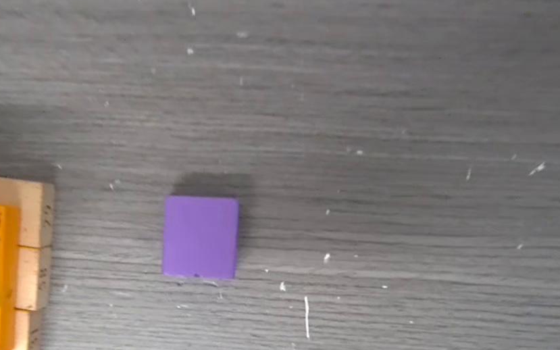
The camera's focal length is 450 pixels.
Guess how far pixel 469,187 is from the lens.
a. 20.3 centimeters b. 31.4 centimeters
a.
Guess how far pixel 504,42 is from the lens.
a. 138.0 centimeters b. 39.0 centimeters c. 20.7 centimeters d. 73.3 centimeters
c.
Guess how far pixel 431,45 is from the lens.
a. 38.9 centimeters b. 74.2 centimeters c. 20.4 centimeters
c.
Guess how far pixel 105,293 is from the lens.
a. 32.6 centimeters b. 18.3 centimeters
b.
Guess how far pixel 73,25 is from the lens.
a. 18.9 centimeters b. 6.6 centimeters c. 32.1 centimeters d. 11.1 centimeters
a.
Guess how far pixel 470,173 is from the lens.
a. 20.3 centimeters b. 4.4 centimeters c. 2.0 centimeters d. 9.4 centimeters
a.
